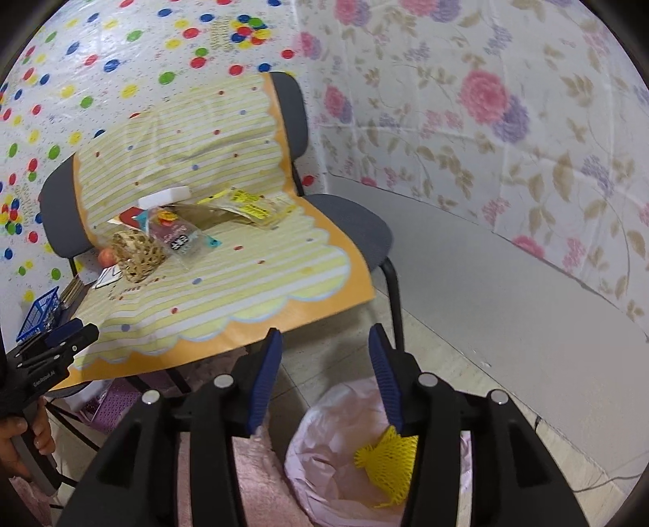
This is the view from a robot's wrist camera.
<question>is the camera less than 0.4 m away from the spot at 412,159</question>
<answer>no</answer>
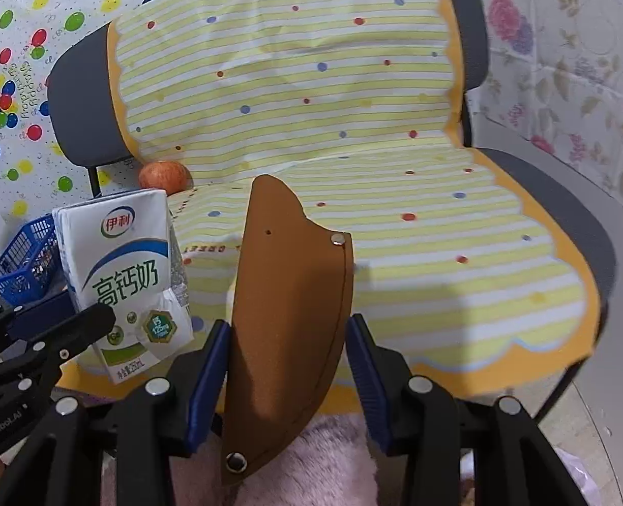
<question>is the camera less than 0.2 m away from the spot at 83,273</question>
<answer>yes</answer>
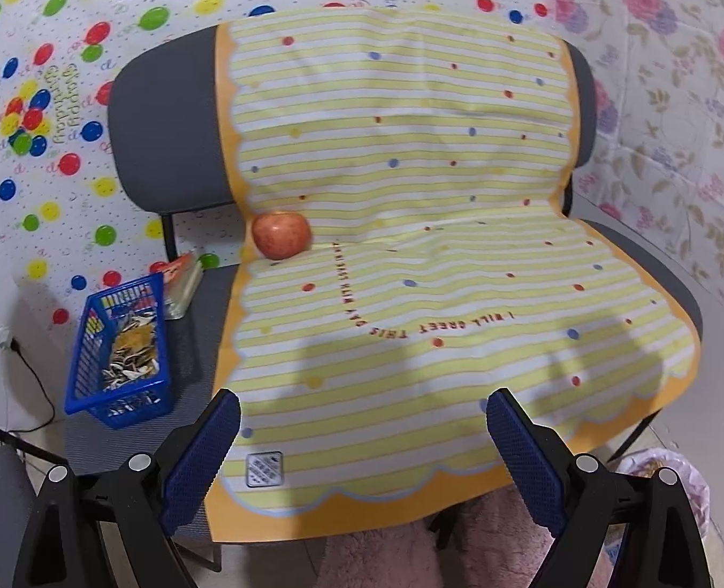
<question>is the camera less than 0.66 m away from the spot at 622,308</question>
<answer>yes</answer>
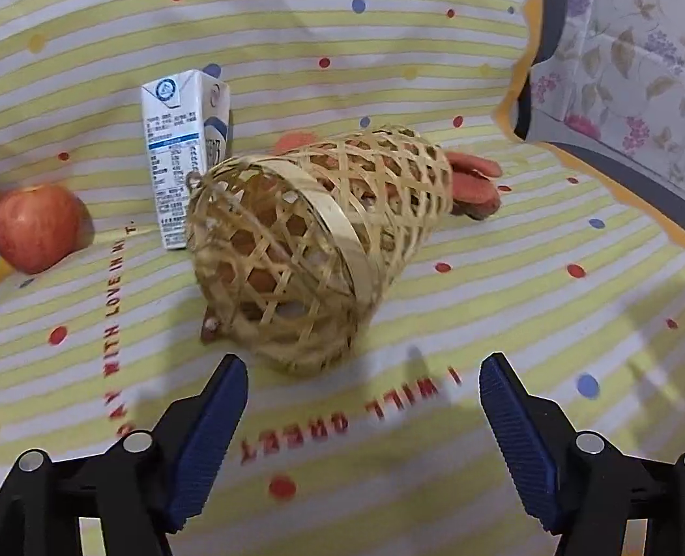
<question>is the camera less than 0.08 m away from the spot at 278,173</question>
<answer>no</answer>
